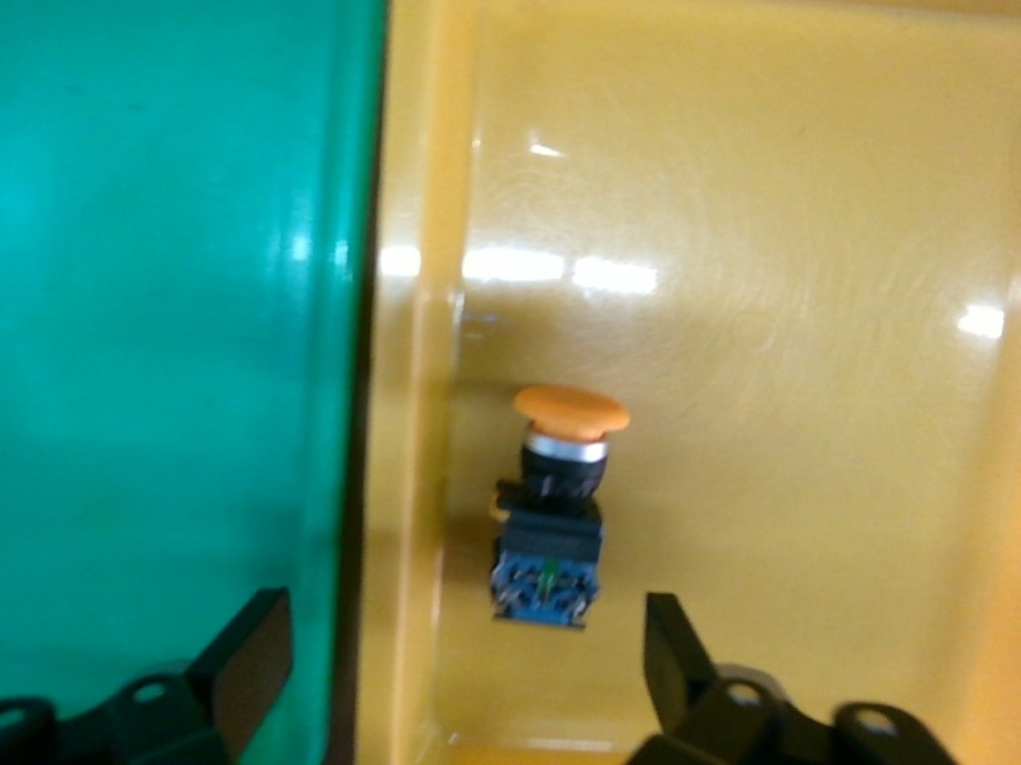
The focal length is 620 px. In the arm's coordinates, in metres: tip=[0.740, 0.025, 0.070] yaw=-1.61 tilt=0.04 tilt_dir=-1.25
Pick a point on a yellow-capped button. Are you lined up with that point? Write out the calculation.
Yellow-capped button: at (554, 510)
Spot straight below the gripper: (477, 522)
Error right in the image ≈ 0.027 m
Error up in the image ≈ 0.012 m
Image right, in the arm's axes = (cos(yaw), sin(yaw)) = (cos(-1.61), sin(-1.61)) = (-0.039, -0.999)
Image up, in the arm's axes = (-sin(yaw), cos(yaw)) = (0.999, -0.039)
Move = error right × image right + error up × image up = 0.027 × (-0.039, -0.999) + 0.012 × (0.999, -0.039) = (0.011, -0.027) m
Target = tip + move = (0.740, 0.025) + (0.011, -0.027) = (0.751, -0.002) m
Length of the move = √(0.011² + (-0.027)²) = 0.029 m
Lined up (within 0.02 m)? 0.029 ≥ 0.02, so no
